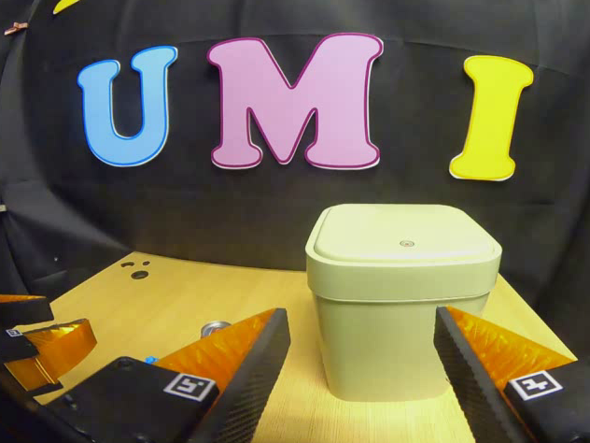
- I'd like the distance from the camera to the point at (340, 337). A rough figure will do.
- around 30 centimetres
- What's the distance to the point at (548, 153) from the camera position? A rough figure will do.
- around 47 centimetres
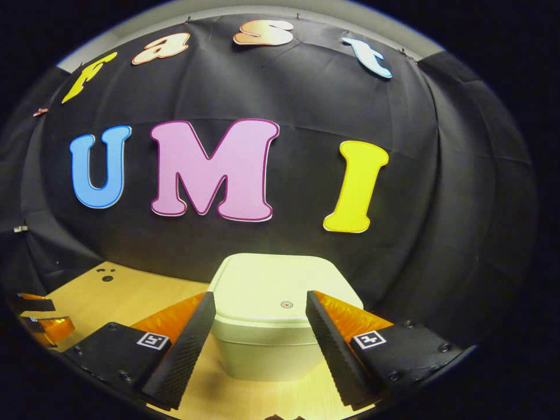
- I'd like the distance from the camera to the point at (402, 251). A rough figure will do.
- around 58 centimetres
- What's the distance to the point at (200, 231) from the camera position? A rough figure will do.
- around 51 centimetres
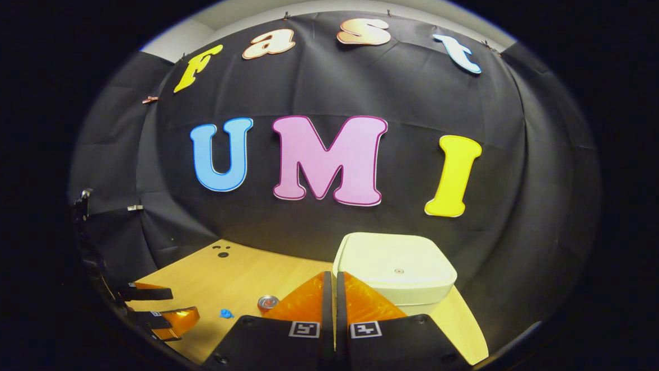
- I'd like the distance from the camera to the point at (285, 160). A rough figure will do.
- around 56 centimetres
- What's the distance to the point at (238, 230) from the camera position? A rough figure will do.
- around 74 centimetres
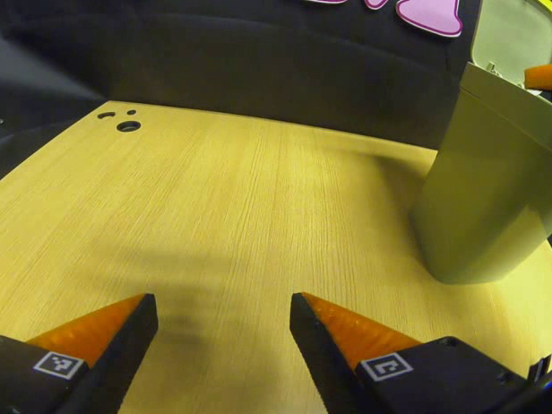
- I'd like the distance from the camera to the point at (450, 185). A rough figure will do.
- around 35 centimetres
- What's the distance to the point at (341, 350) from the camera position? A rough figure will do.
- around 10 centimetres
